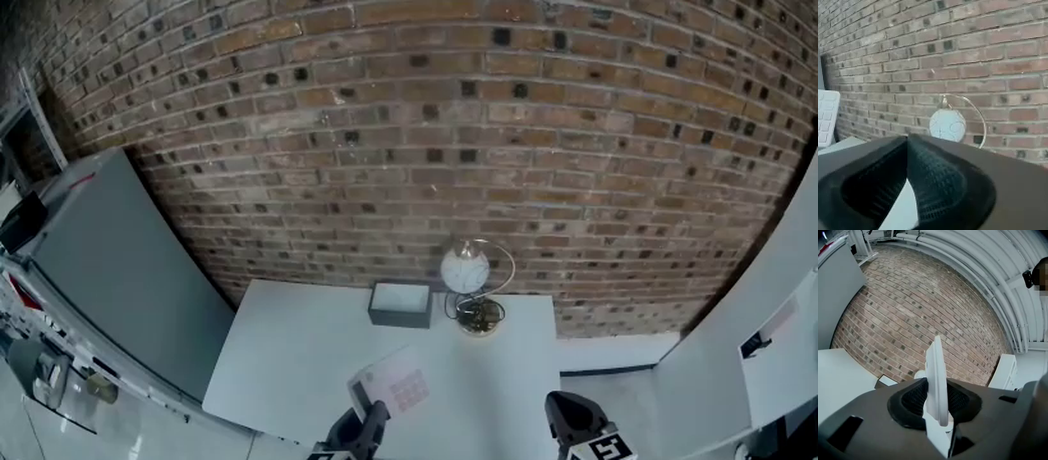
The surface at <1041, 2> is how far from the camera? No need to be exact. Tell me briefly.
Depth: 37 cm.
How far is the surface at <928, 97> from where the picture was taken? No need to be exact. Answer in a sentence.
I'd estimate 71 cm.
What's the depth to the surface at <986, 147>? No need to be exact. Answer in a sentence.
It's about 67 cm away.
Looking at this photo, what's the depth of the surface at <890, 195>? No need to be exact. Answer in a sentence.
I'd estimate 10 cm.
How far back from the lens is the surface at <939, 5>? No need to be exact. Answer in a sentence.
It's roughly 51 cm from the lens.
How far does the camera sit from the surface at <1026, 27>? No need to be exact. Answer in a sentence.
I'd estimate 43 cm.
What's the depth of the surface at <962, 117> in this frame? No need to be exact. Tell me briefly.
55 cm from the camera.
